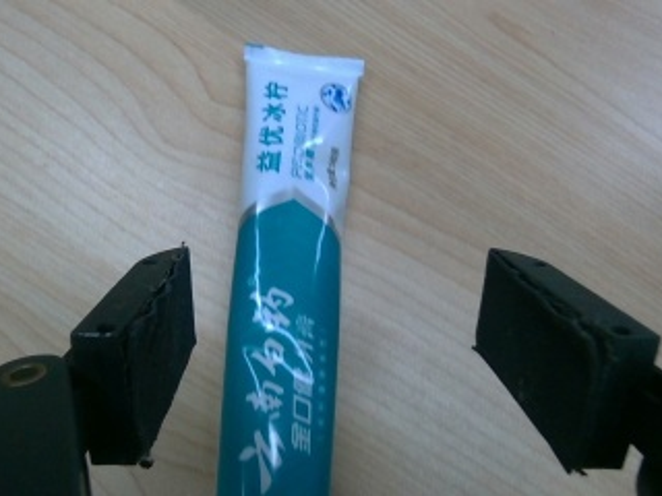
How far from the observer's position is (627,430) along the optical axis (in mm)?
71

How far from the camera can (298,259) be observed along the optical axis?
0.447 feet

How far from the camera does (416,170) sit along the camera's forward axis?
175mm

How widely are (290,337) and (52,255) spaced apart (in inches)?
3.38

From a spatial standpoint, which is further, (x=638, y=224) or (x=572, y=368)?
(x=638, y=224)

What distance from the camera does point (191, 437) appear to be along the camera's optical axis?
13.6cm

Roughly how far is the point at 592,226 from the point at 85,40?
0.210 metres

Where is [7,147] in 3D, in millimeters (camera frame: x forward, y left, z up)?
(150, 115, 36)

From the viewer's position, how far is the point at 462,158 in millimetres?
180

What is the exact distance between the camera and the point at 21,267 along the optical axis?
0.459 feet

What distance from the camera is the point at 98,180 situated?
153mm

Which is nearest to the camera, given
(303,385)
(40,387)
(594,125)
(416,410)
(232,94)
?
(40,387)

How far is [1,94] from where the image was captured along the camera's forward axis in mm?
155

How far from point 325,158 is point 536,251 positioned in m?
0.088

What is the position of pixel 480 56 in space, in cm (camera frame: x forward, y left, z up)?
(19.6, -6.3, 8.1)

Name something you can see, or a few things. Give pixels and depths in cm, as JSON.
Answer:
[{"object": "toothpaste tube", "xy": [290, 300], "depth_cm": 13.2}]

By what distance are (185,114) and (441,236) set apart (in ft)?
0.348

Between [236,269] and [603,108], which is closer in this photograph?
[236,269]
